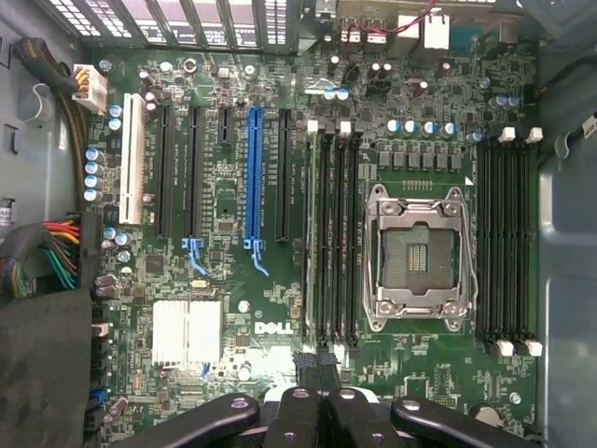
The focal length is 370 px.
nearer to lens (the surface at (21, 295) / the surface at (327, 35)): the surface at (21, 295)
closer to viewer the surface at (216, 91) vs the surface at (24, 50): the surface at (24, 50)
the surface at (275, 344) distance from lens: 0.25 m
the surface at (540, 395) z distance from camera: 0.26 m
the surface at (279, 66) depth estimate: 0.26 m
